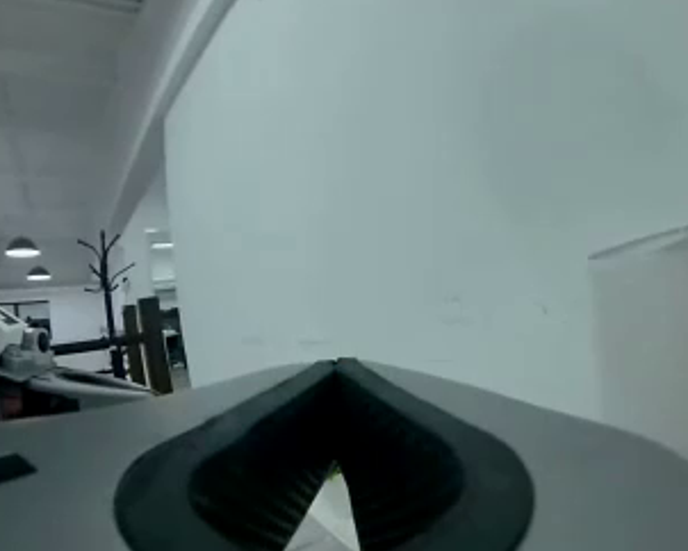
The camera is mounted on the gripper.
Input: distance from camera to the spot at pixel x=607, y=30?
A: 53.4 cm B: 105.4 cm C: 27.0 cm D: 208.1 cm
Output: C
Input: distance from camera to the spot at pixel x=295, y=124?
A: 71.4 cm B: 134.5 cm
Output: A
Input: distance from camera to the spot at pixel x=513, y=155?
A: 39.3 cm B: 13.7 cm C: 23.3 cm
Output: A
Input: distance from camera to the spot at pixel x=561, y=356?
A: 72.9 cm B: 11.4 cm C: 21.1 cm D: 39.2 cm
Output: D
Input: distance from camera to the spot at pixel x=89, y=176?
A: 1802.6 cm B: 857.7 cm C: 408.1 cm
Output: C
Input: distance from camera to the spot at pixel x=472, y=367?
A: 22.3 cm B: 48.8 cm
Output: B
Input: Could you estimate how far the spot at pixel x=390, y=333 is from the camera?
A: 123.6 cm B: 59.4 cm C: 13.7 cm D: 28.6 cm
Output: B
